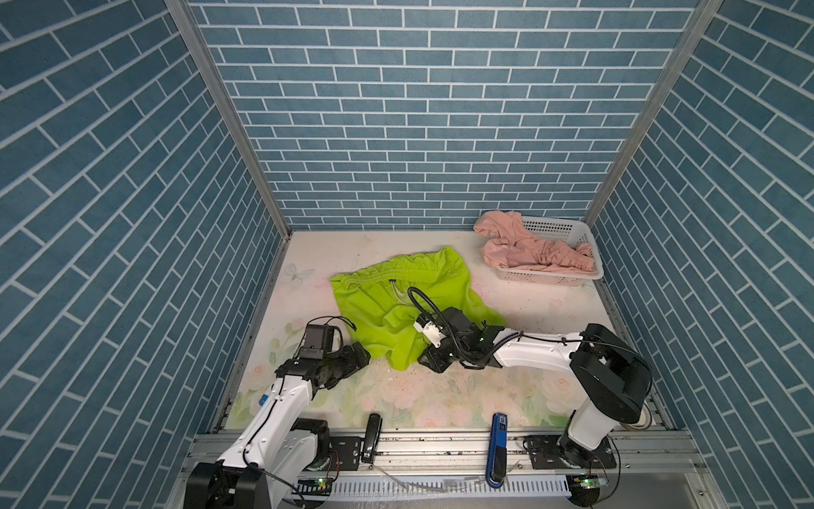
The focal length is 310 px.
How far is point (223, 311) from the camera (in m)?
0.89
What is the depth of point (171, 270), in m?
0.70
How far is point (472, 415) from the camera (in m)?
0.82
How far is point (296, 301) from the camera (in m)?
1.06
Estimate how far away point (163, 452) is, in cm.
68.6
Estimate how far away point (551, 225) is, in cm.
115.9
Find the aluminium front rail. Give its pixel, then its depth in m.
(436, 452), 0.768 m
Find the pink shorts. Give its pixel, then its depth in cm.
(505, 242), 110.2 cm
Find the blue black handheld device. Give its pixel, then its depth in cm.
(497, 459), 72.2 cm
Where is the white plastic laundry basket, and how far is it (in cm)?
(576, 232), 114.9 cm
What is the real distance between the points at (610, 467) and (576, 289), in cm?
51.8
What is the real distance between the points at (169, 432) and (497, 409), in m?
0.77
